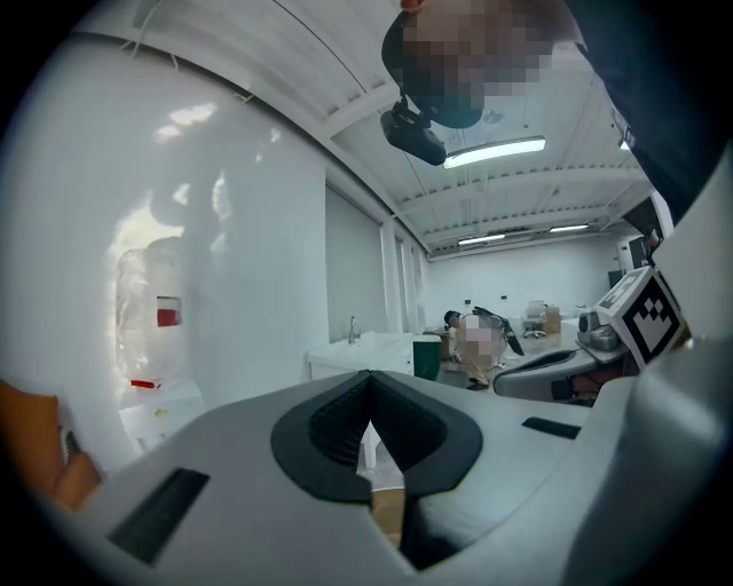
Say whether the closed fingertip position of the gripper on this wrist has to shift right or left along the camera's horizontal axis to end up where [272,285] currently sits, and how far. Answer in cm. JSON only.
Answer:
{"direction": "left", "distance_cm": 60.3}

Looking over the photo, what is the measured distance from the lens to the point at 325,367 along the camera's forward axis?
1109 millimetres

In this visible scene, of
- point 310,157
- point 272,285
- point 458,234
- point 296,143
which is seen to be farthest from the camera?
point 458,234

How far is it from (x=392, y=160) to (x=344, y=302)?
1884 millimetres

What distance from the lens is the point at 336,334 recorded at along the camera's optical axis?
5.471 ft

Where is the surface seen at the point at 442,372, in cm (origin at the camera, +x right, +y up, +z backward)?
(121.1, -129.8, -248.1)

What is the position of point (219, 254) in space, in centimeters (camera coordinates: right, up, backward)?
(-77.7, 19.4, -74.1)

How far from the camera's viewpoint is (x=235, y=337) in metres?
0.777

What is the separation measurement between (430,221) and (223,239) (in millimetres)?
3815

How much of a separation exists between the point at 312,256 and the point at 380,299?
5.149ft

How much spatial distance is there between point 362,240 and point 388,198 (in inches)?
32.79

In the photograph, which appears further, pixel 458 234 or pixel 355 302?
pixel 458 234

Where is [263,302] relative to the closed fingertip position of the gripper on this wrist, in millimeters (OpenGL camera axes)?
(-625, -15, -841)

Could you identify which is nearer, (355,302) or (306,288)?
(306,288)

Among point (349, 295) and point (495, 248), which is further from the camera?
point (495, 248)

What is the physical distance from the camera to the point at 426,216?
3396 mm

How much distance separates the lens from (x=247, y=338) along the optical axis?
2.746 feet

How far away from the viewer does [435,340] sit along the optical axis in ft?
6.647

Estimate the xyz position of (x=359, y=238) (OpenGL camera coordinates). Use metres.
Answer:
(-0.103, 0.716, -2.281)

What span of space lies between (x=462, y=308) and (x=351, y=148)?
4.695m

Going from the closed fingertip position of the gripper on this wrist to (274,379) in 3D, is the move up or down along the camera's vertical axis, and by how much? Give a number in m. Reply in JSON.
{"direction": "down", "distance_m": 0.493}

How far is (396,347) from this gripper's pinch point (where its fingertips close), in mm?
1313

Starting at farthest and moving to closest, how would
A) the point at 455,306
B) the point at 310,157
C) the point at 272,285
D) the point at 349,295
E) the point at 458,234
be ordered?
1. the point at 455,306
2. the point at 458,234
3. the point at 349,295
4. the point at 310,157
5. the point at 272,285

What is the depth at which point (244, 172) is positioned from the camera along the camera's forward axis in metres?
0.848

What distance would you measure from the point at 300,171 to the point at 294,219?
0.502 meters

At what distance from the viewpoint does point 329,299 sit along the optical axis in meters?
1.636

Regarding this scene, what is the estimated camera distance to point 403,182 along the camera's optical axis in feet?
7.635
